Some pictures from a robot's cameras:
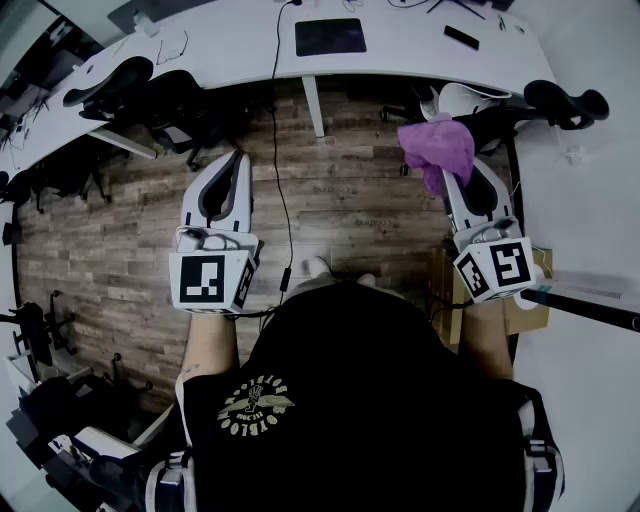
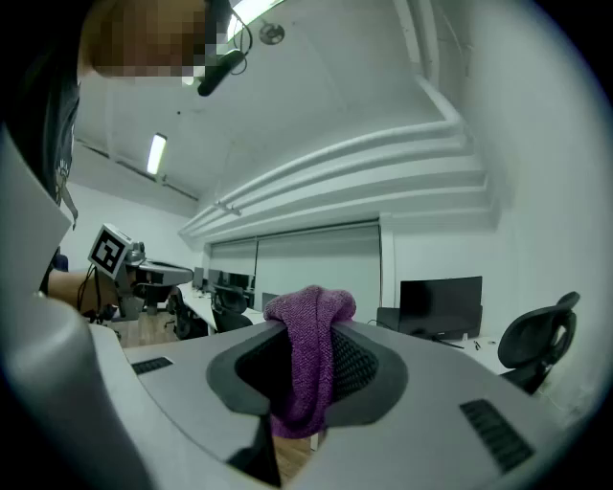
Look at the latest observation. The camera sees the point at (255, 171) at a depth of 2.23 m.
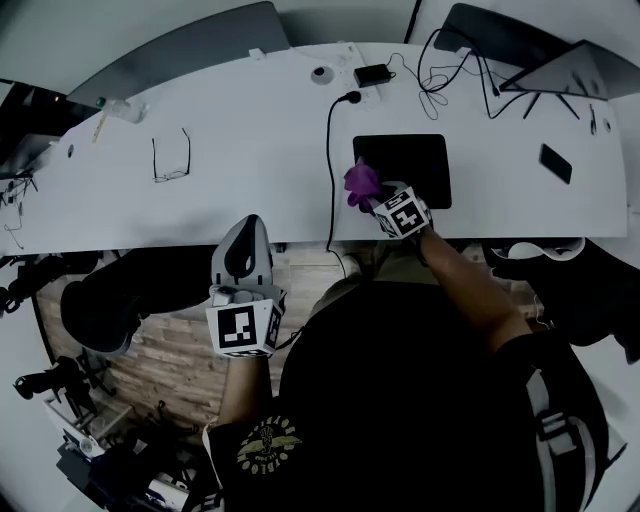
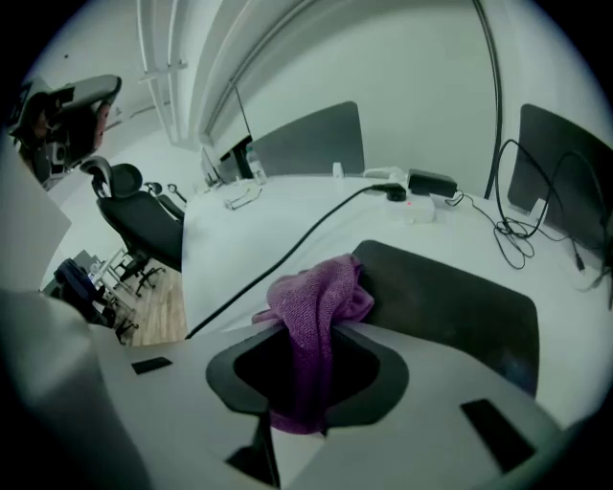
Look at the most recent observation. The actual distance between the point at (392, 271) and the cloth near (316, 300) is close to 0.11 m.
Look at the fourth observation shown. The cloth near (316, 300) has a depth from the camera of 0.10 m.
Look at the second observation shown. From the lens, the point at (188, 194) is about 3.19 m away.
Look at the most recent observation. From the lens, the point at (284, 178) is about 0.73 m away.
